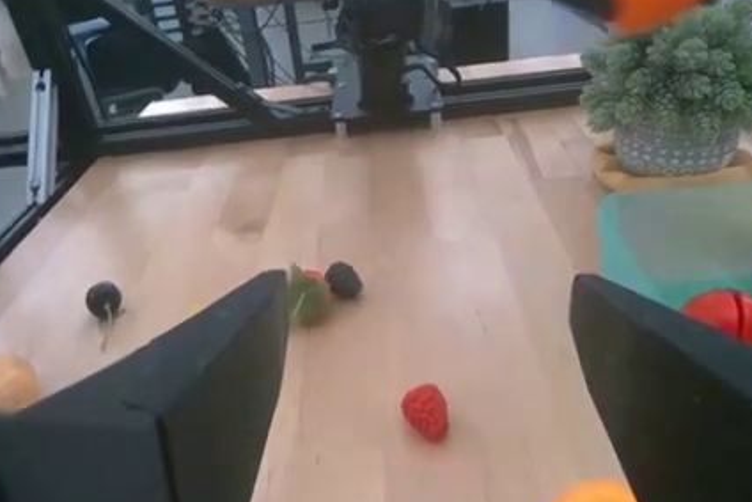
If the robot picked up the strawberry located at 424,412, it would carry it to the tan wooden dish located at 618,174 by moving it to the right in the frame.
Compared with the tan wooden dish located at 618,174, the strawberry located at 424,412 is, in distance from the camera, closer.
The vertical direction in the picture that takes the strawberry located at 424,412 to the tan wooden dish located at 618,174 is up.
